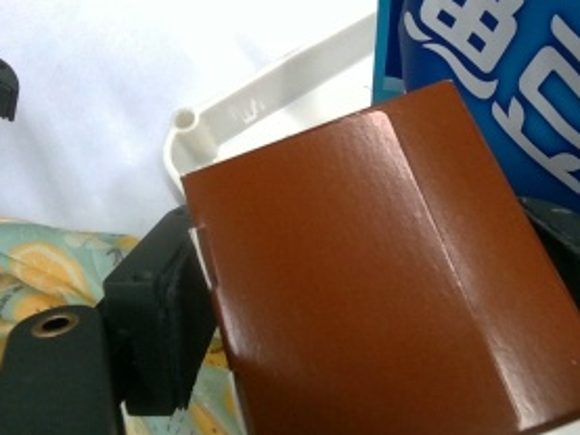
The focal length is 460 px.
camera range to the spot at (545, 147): 0.13m
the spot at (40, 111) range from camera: 0.33m
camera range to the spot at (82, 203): 0.30m
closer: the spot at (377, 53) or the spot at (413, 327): The spot at (413, 327)
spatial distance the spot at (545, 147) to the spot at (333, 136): 0.08m
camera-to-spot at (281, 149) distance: 0.08m
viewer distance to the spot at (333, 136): 0.08m
